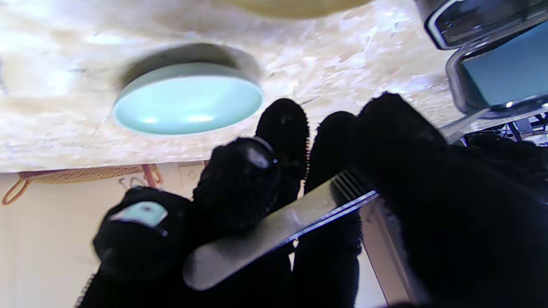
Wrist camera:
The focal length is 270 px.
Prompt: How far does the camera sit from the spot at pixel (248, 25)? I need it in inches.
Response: 5.4 inches.

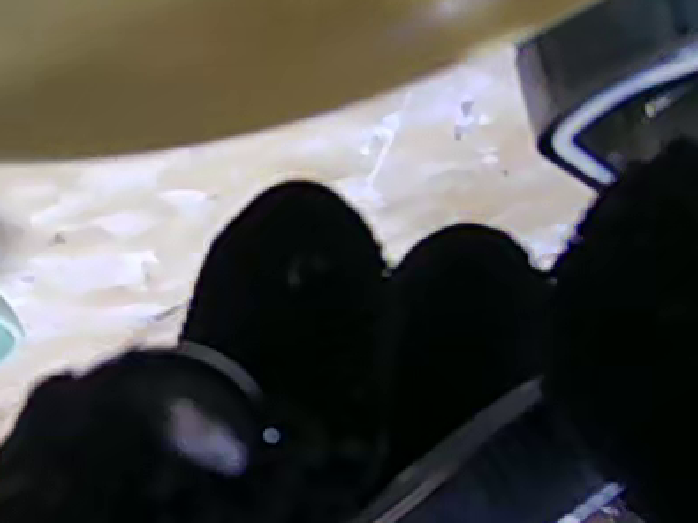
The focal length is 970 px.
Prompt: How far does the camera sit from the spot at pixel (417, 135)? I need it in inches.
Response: 7.5 inches.

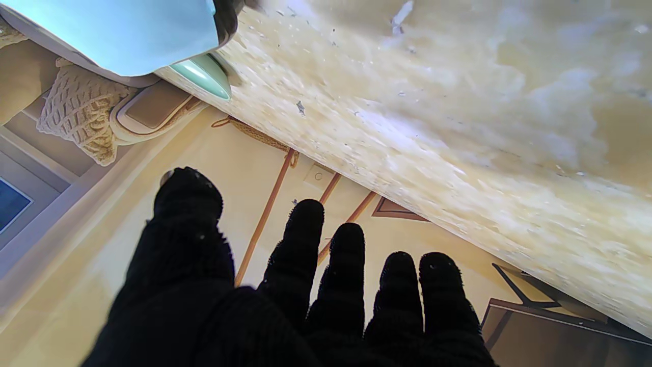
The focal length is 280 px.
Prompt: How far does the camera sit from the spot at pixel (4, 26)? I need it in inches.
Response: 25.8 inches.

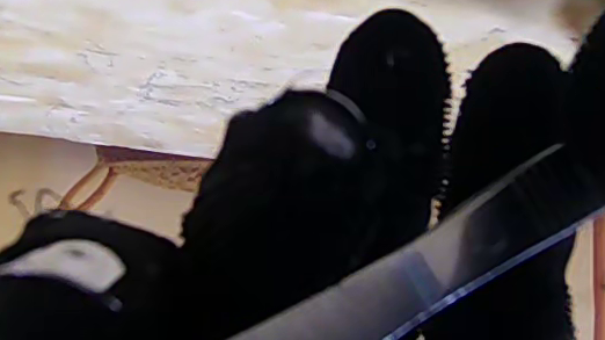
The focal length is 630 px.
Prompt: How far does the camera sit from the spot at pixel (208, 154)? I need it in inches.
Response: 13.5 inches.

